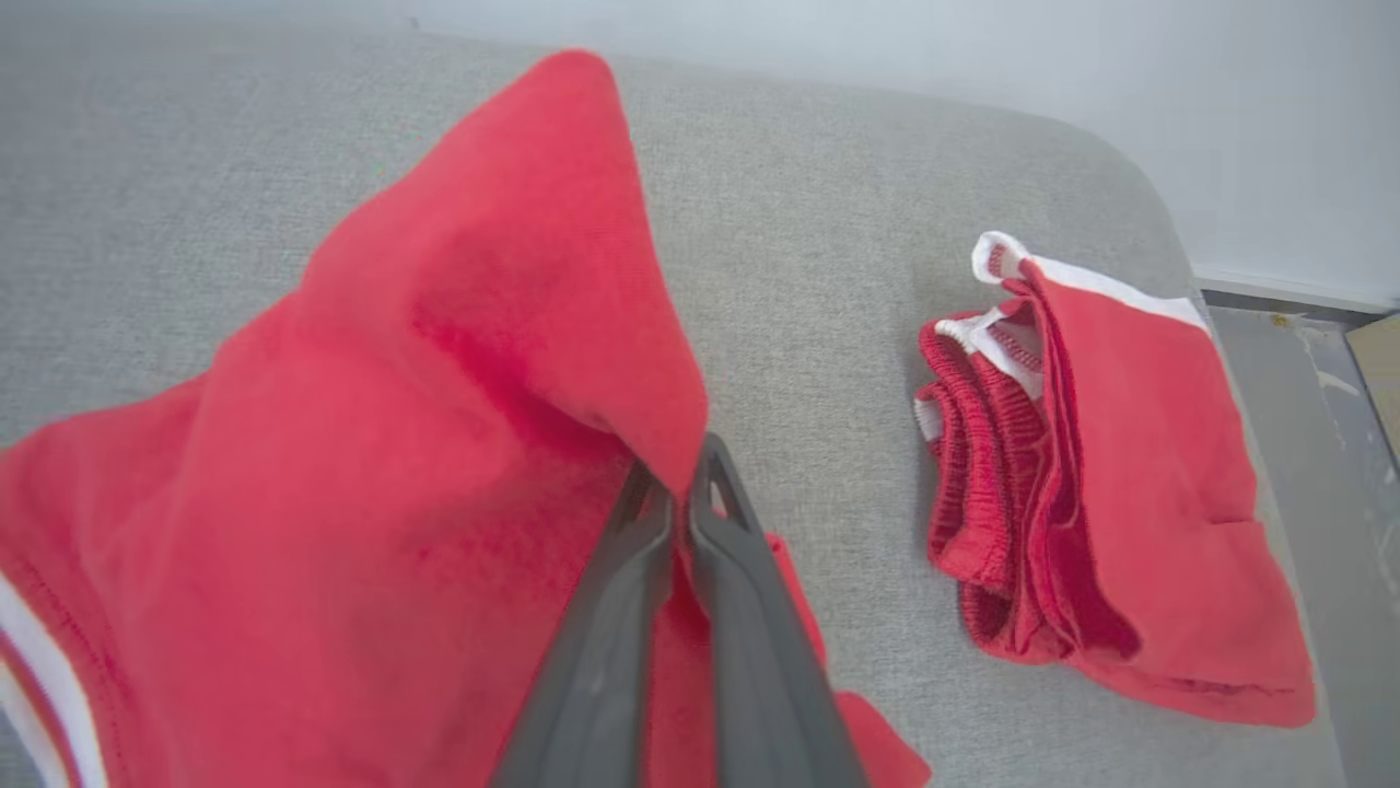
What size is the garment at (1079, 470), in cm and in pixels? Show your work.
Physical size ≈ 17.0 cm
Endpoints: (1011, 237), (1147, 700)
Size in pixels = √((1147 − 1011)² + (700 − 237)²) = 483 px
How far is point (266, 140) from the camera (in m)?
0.212
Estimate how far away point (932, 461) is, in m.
0.213
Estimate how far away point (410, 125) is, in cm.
22.5
